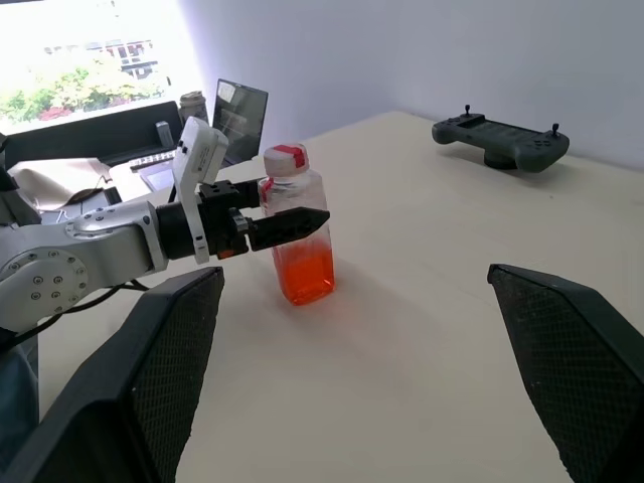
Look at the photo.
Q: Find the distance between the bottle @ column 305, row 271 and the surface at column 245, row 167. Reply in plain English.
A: That's roughly 42.5 centimetres.
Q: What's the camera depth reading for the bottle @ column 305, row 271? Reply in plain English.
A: I'd say 39.7 centimetres.
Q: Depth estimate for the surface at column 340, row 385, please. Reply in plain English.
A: The depth is 32.3 centimetres.
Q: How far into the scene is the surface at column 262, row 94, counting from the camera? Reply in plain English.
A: 102.8 centimetres from the camera.
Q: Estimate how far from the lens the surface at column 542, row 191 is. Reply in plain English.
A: 54.7 centimetres.
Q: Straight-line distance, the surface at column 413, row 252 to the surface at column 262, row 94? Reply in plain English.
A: ~73.4 centimetres
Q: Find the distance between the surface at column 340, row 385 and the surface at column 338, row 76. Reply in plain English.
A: 94.4 centimetres
